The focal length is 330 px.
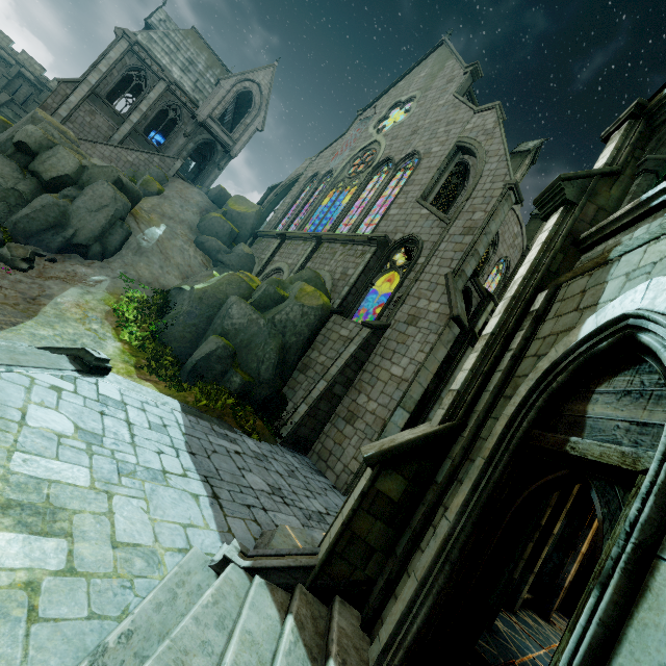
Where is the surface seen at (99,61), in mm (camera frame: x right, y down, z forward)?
(-18087, -20988, 25781)

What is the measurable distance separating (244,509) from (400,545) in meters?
3.38

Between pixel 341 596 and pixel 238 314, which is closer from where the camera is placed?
pixel 341 596

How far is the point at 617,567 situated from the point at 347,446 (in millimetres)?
11159

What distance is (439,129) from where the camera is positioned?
66.4 ft

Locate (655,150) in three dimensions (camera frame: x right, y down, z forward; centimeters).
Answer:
(493, -280, 510)

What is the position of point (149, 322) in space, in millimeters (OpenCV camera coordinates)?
(-8467, -504, 15352)

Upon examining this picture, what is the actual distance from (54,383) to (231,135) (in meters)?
32.8

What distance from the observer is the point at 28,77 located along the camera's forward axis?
119 ft

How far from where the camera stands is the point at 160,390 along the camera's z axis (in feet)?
35.5

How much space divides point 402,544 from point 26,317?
1325 cm

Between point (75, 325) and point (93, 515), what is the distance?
35.1ft

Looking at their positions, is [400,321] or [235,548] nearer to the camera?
[235,548]

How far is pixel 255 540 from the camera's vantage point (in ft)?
18.4

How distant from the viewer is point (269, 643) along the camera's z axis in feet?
10.8

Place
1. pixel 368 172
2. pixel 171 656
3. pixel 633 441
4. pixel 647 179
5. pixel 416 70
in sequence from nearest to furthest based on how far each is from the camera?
pixel 633 441 → pixel 171 656 → pixel 647 179 → pixel 368 172 → pixel 416 70

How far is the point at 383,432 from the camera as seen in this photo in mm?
11805

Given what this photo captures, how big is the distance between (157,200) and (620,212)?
26873 millimetres

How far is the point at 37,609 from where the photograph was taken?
2746mm

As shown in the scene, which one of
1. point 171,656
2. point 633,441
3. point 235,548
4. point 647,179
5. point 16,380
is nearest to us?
point 633,441

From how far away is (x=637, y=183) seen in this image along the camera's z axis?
5.03 metres

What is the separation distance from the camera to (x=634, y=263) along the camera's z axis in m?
3.26

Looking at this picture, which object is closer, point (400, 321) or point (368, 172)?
point (400, 321)
